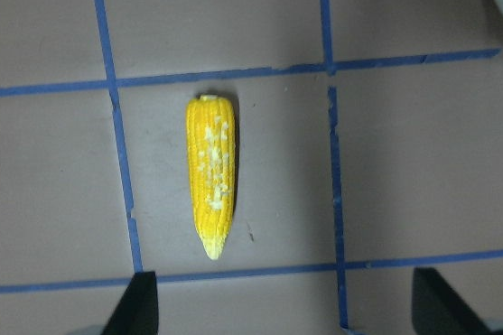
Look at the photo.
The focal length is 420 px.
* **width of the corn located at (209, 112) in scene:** 4.8 centimetres.
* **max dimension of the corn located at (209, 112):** 18.4 centimetres.
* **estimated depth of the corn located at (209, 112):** 42.7 centimetres.
